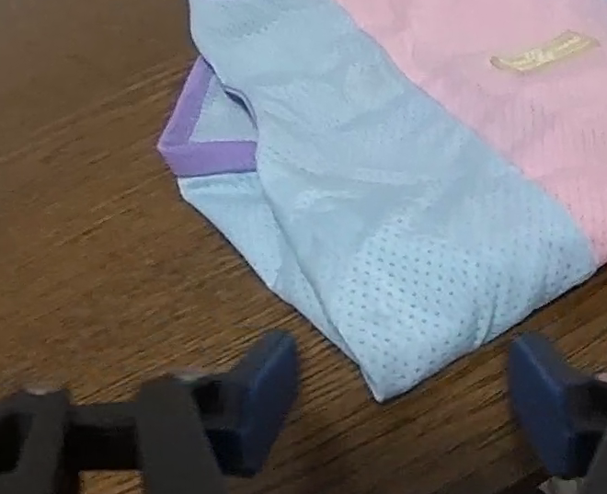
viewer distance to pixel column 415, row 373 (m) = 0.18
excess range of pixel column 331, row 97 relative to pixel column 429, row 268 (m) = 0.06
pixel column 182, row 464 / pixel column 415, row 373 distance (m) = 0.11
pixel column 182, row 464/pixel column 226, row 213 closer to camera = pixel column 182, row 464
